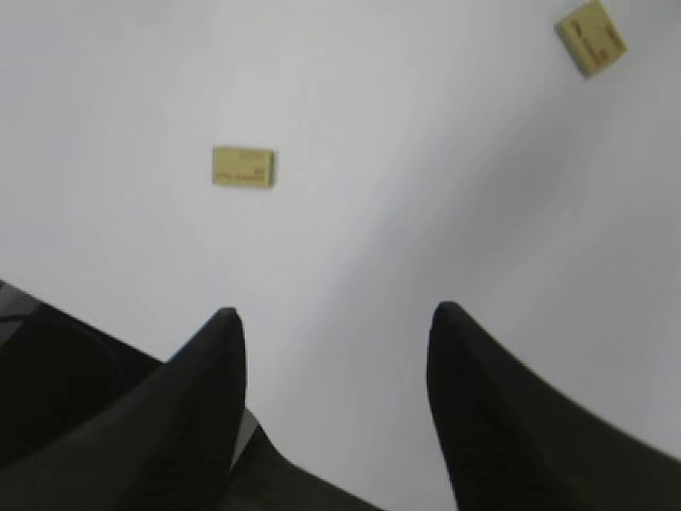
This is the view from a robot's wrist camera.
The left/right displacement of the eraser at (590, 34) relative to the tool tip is 133 millimeters to the right.
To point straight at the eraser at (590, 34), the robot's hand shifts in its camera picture up.
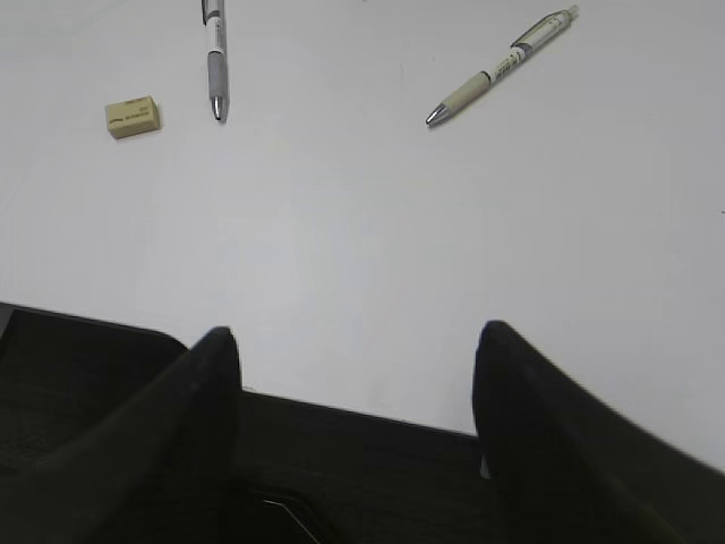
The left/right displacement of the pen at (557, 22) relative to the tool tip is 148 millimeters to the right.
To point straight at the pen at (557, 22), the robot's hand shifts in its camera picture up.
